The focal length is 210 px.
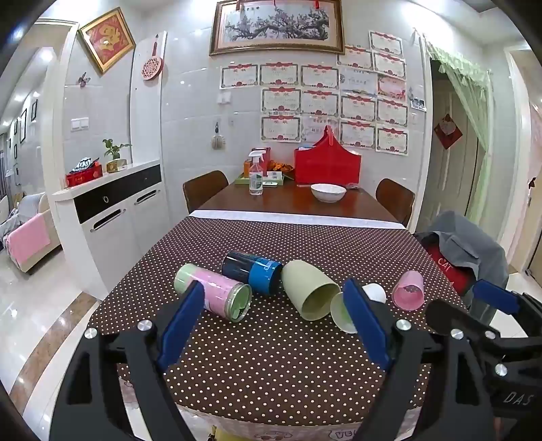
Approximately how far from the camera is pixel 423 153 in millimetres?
1240

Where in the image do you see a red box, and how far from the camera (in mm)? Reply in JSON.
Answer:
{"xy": [327, 162], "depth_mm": 1200}

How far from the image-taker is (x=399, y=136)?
1.232 metres

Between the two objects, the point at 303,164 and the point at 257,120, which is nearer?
the point at 303,164

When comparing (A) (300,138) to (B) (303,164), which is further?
(A) (300,138)

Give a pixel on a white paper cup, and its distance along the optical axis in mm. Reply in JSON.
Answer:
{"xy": [375, 293], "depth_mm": 313}

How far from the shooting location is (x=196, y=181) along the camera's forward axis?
1033mm

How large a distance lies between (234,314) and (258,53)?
1.586 m

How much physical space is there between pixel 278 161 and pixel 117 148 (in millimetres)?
1225

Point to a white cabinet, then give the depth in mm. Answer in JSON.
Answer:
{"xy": [115, 217], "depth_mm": 1044}

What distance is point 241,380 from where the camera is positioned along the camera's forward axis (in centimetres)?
22.9

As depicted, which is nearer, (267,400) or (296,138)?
(267,400)

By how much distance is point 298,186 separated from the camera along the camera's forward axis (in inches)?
46.93

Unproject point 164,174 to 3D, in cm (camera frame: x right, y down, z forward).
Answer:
(-91.1, -44.3, 155.0)

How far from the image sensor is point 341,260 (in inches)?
19.82

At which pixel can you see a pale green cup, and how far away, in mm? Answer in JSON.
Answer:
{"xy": [310, 290], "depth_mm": 307}

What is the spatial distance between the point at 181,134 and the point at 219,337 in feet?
5.112

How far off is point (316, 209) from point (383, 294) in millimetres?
549

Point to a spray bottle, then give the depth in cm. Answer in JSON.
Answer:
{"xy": [256, 175], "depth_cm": 97.3}

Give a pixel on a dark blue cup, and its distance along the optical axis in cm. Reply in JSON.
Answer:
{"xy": [252, 270], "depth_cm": 37.6}

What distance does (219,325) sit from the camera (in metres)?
0.322

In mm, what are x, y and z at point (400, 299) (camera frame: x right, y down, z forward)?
(259, 146, 344)

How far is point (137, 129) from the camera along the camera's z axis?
136.9 cm
